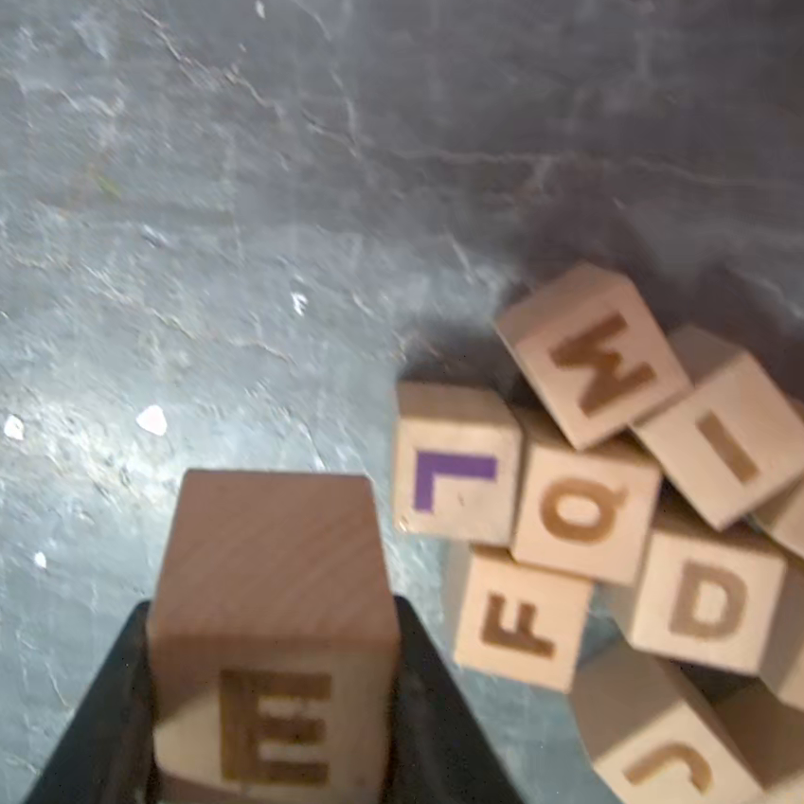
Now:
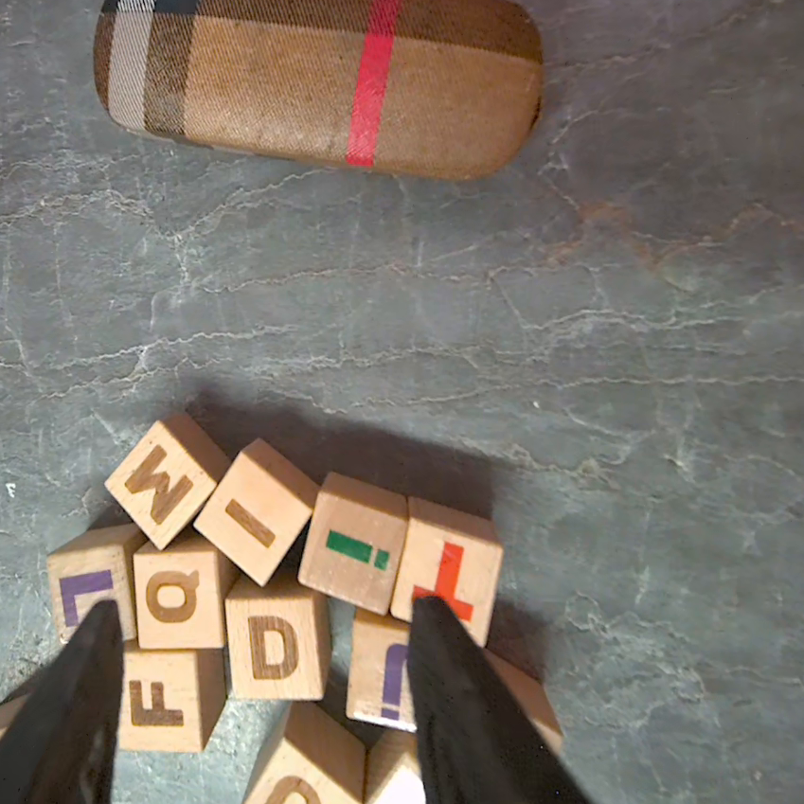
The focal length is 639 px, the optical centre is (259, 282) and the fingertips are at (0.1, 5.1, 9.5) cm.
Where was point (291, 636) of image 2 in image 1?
[739, 596]
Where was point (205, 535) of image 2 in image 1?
[648, 446]
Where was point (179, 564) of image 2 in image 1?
[602, 474]
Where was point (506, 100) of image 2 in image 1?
out of view
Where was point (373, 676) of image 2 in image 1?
out of view
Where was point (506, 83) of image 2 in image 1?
out of view
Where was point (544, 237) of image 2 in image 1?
out of view
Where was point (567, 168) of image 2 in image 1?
out of view
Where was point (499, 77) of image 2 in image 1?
out of view
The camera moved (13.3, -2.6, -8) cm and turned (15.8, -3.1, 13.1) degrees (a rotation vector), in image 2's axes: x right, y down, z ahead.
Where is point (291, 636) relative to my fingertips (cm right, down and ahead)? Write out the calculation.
In image 1: (739, 596)
Lens distortion: small
Without the rotation = (739, 596) rotated by (-15.8, 3.1, -13.1) degrees = (986, 717)
Shift in x = 986 - 291 = 695 px
Pixels from centre = 986 - 259 = 727 px
Depth = (focal length · move right - pixels from centre · move ahead) / shift = (639 · 13.3 - 727 · (-8)) / 695 = (8498.7 - (-5816)) / 695 = 14314.7 / 695 = 20.6 cm
Right of the camera ≈ 1.0 cm
Down from the camera ≈ 10.7 cm
From the fingertips = (right, down, depth) - fingertips = (1.0, 10.7, 20.6) - (0.1, 5.1, 9.5) = (0.9, 5.6, 11.1) cm
Between the fingers? no
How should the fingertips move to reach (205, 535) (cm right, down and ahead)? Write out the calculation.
In image 1: (648, 446)
Lens distortion: small
Without the rotation = (648, 446) rotated by (-15.8, 3.1, -13.1) degrees = (792, 547)
Shift in x = 792 - 205 = 587 px
Pixels from centre = 792 - 259 = 533 px
Depth = (focal length · move right - pixels from centre · move ahead) / shift = (639 · 13.3 - 533 · (-8)) / 587 = (8498.7 - (-4264)) / 587 = 12762.7 / 587 = 21.7 cm
Right of the camera ≈ -1.9 cm
Down from the camera ≈ 8.1 cm
From the fingertips = (right, down, depth) - fingertips = (-1.9, 8.1, 21.7) - (0.1, 5.1, 9.5) = (-2.0, 3.0, 12.2) cm
Between the fingers? no
